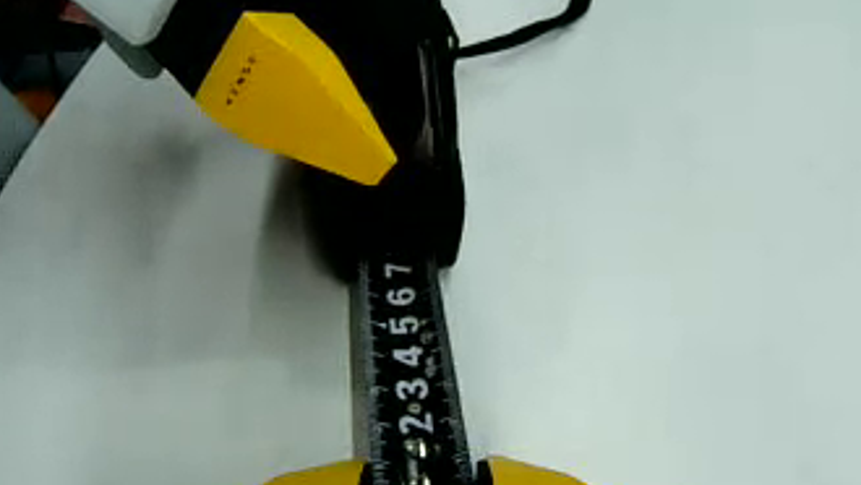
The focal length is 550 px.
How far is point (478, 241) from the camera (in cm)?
18.7
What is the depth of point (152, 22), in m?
0.112
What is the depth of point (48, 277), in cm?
18.1
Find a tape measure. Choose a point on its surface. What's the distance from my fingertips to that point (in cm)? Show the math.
Where the fingertips would meet: pixel (446, 436), depth ~ 12.5 cm
Tape measure: pixel (410, 434), depth ~ 11.5 cm
Forward = object depth - fingertip depth = 11.5 - 12.5 = -1.0 cm
Right of the fingertips ~ -0.8 cm
Down from the fingertips ~ -0.6 cm
Distance = sqrt(forward**2 + right**2 + down**2) = sqrt((-1.0)**2 + (-0.8)**2 + (-0.6)**2) = 1.4 cm
